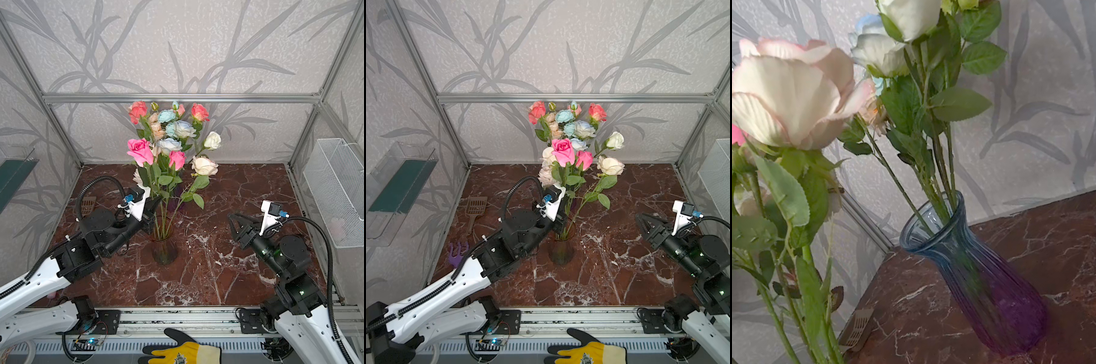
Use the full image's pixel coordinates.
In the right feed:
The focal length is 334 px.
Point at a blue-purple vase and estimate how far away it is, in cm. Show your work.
Position in the image: (982, 284)
Opposite edges: (920, 207), (1035, 344)
Size in the image = √((1035 - 920)² + (344 - 207)²) = 179 px
Actual size ≈ 23.6 cm
Depth = focal length × actual size / size in the image = 334 × 23.6 / 179 = 44.0 cm
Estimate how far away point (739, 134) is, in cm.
22.9
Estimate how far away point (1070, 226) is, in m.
0.58
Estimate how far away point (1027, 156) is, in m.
0.67
